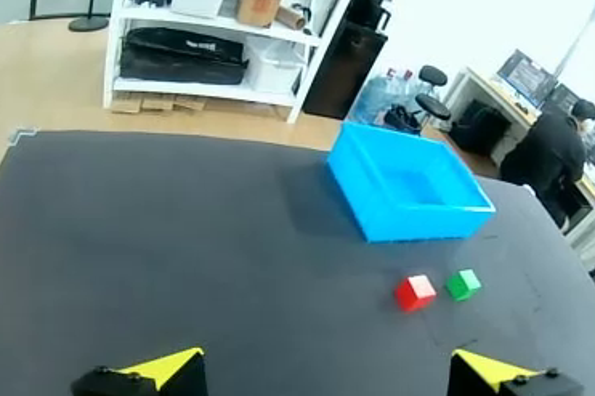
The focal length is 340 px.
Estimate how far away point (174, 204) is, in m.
0.330
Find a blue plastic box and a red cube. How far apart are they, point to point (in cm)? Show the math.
Blue plastic box: at (409, 191), depth ≈ 54.0 cm
Red cube: at (416, 292), depth ≈ 35.9 cm
Offset in the image plane ≈ 13.8 cm
Depth offset = 54.0 - 35.9 = 18.1 cm
Straight-line distance = sqrt(offset in the image plane^2 + depth offset^2) = sqrt(13.8^2 + 18.1^2) = 22.8 cm
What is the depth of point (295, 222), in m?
0.391
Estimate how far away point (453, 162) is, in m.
0.549
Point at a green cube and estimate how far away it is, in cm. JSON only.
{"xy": [462, 284], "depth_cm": 40.9}
